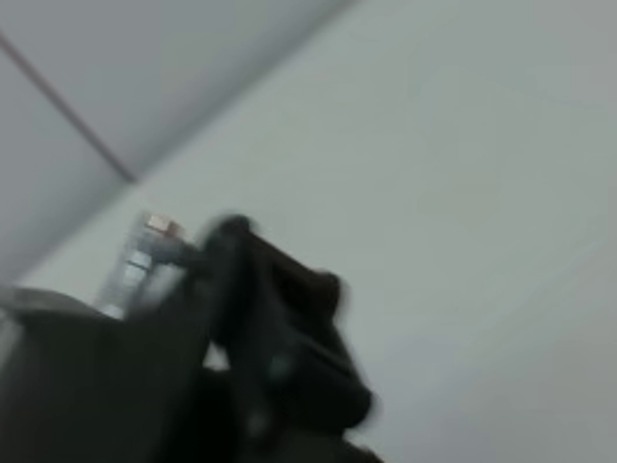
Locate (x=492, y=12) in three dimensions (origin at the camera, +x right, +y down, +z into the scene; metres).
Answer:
(0.093, -0.111, 0.706)

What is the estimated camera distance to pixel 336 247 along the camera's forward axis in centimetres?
65.2

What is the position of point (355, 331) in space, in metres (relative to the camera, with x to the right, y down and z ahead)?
(0.020, 0.043, 0.603)

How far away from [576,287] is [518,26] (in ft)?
0.621

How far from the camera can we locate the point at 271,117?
0.765m

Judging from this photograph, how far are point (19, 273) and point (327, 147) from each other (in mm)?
229

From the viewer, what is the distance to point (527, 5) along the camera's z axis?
2.273 ft

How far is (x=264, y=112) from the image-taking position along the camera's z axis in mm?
772

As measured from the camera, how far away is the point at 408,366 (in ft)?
1.875

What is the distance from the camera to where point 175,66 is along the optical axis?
2.669ft

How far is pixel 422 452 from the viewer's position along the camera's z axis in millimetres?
532

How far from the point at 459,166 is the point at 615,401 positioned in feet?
0.567

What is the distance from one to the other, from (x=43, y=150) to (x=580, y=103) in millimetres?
334

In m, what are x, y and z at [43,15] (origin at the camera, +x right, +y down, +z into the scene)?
(-0.146, -0.119, 0.773)

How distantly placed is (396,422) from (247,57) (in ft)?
1.085

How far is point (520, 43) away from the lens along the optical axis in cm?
67.4

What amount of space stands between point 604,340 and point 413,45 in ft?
0.857

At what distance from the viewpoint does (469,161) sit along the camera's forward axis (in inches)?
24.91

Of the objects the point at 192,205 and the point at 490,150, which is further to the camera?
the point at 192,205
